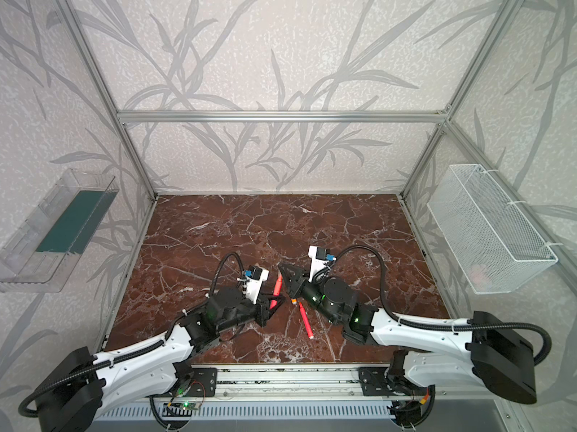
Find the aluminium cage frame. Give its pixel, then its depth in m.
(150, 188), 1.226 m
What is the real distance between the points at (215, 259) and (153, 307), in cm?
26.2
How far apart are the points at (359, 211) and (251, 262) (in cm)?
53.3
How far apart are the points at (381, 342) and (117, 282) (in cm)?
91.7
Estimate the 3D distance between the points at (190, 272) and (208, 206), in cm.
33.4
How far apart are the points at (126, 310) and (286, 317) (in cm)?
53.4
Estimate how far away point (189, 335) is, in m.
0.573
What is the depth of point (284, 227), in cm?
111.5
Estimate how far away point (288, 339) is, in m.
0.832
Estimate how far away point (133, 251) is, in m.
1.096
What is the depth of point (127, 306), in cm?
90.0
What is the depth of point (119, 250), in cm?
102.6
